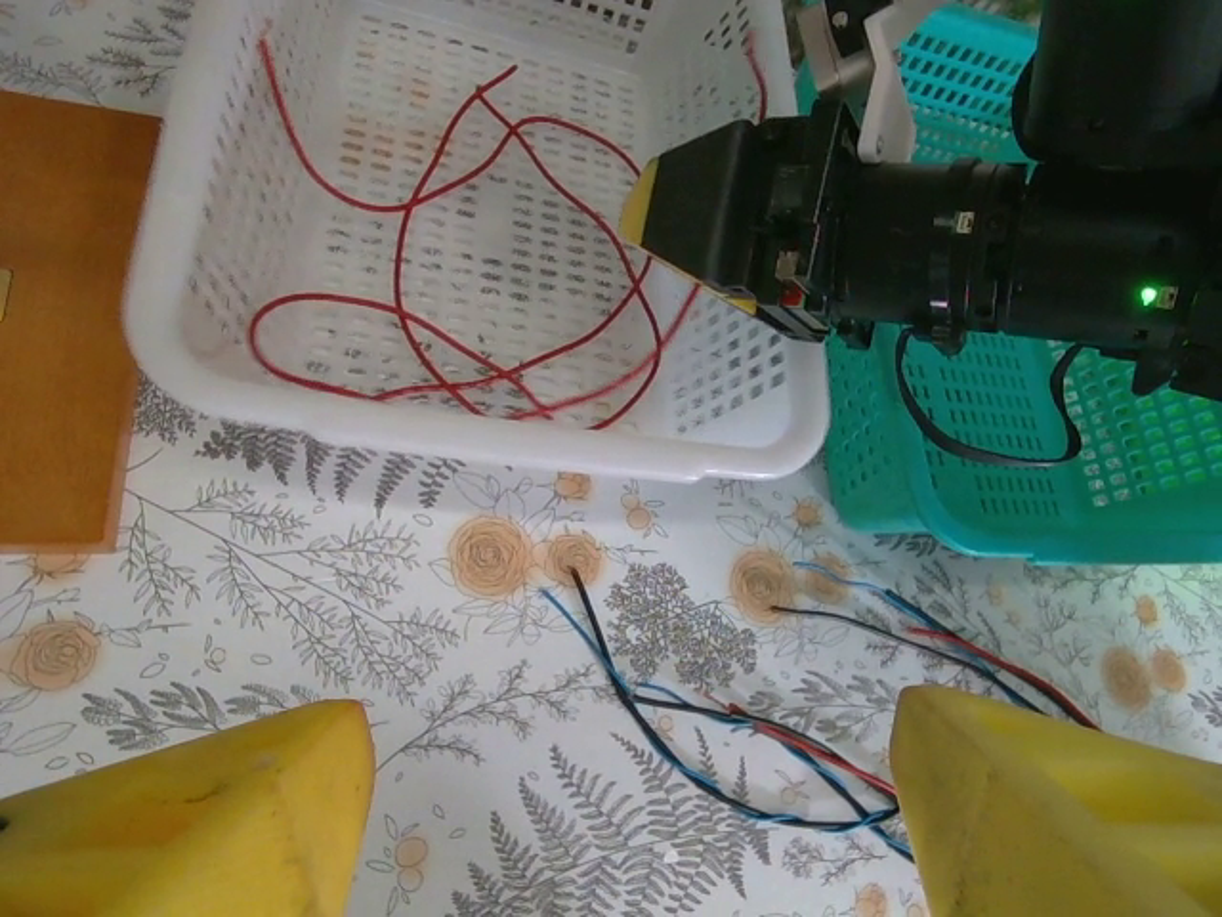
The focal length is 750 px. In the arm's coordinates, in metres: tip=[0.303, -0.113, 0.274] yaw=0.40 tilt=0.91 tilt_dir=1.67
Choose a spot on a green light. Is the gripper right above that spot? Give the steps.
Green light: pixel (1146, 295)
Going straight down, the gripper lands at: (415, 764)
Error right in the image ≈ 0.166 m
Error up in the image ≈ 0.119 m
Image right, in the arm's axes = (cos(yaw), sin(yaw)) = (cos(0.40), sin(0.40)) = (0.921, 0.389)
Image up, in the arm's axes = (-sin(yaw), cos(yaw)) = (-0.389, 0.921)
Move = error right · image right + error up · image up = 0.166 · (0.921, 0.389) + 0.119 · (-0.389, 0.921) = (0.107, 0.174) m
Target = tip + move = (0.303, -0.113) + (0.107, 0.174) = (0.410, 0.061) m
Distance to move = √(0.107² + 0.174²) = 0.204 m
Lined up (within 0.02 m)? 0.204 ≥ 0.02, so no
